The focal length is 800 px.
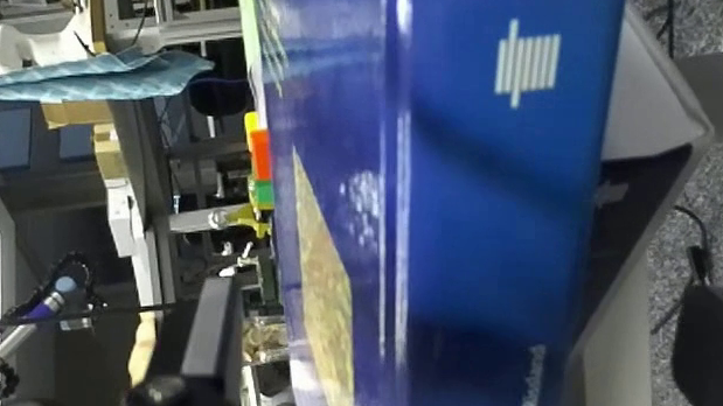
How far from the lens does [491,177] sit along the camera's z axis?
0.424 ft

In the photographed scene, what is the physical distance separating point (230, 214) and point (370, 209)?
10.912 ft

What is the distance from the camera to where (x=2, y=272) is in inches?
201.03

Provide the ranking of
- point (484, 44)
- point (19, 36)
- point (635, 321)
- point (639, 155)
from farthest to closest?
point (19, 36) → point (635, 321) → point (639, 155) → point (484, 44)

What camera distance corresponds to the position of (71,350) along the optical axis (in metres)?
4.650

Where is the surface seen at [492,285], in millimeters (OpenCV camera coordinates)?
(22, 14, 141)

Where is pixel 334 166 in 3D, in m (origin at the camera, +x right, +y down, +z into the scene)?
(-0.006, -0.008, 0.175)

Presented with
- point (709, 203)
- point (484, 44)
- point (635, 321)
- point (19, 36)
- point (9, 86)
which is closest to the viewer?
point (484, 44)

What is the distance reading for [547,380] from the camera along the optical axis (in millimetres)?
155

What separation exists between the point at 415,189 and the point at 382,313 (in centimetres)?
3.3

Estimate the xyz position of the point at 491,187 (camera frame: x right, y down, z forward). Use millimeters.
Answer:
(21, -3, 130)

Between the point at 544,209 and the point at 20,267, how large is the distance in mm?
6016

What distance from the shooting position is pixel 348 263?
17.6 centimetres

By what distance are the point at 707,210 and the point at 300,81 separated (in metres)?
1.326

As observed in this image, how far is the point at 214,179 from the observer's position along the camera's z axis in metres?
5.763

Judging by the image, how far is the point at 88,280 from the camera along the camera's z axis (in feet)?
12.820

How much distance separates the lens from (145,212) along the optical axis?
3.583 m

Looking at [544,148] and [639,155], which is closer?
[544,148]

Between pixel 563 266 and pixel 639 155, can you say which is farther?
pixel 639 155

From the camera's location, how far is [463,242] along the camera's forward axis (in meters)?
0.135

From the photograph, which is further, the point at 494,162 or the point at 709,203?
the point at 709,203

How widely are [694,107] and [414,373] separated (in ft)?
0.300

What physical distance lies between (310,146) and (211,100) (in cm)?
423.8
